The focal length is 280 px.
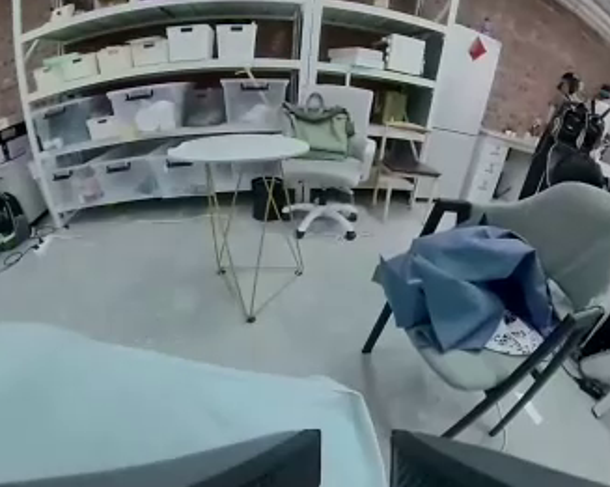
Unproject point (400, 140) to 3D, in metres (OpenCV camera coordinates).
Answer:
(0.801, -0.921, 2.376)

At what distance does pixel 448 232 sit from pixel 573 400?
1050 millimetres

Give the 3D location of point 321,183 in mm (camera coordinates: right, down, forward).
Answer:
(101, -378, 1804)

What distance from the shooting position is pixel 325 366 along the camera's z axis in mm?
984

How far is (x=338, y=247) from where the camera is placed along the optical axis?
1.769 m

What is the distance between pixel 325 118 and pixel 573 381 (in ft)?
6.741

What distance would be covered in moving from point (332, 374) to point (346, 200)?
142.7cm

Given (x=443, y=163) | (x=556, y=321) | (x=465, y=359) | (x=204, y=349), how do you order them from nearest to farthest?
1. (x=465, y=359)
2. (x=556, y=321)
3. (x=204, y=349)
4. (x=443, y=163)

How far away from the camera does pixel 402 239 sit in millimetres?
1902

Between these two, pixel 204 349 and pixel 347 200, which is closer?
pixel 204 349

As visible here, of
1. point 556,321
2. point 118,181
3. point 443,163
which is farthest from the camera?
point 443,163

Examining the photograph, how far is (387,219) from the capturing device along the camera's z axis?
217.5 cm

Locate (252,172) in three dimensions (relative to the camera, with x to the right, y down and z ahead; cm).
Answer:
(-39.1, -53.1, 215.2)

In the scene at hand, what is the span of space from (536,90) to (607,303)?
387.7cm

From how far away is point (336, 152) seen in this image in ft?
5.959

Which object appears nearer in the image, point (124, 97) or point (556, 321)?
point (556, 321)

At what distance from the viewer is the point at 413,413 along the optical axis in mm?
797

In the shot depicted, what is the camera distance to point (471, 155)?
2406mm

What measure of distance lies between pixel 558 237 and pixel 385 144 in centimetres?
195.5

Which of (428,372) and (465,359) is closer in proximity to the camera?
(465,359)

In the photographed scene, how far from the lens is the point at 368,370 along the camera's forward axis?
96.5cm

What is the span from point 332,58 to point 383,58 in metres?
0.368

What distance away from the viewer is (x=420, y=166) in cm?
206.2
